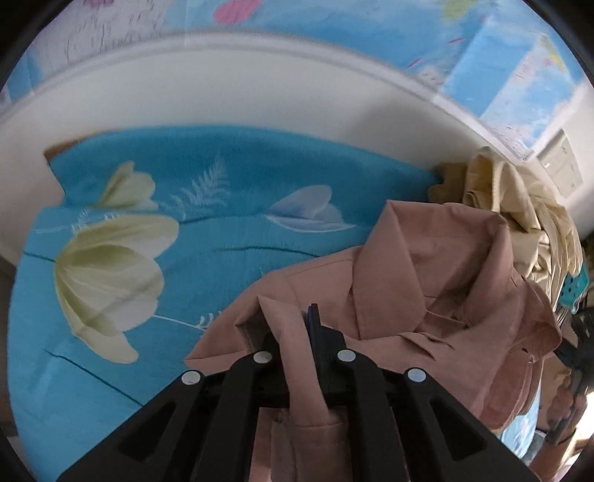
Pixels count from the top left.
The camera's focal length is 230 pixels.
**the depth at the point at (125, 351)? Measure in millimetres.**
Approximately 140 millimeters

**What's farther from the viewpoint: the point at (298, 350) or the point at (283, 142)?**
The point at (283, 142)

**How far from the camera would you say the point at (338, 161) is? Measure in millimetres.**
Approximately 248 millimeters

**What's the depth of the point at (230, 179) in this frame? Measure in millimetres.**
Approximately 251 millimeters

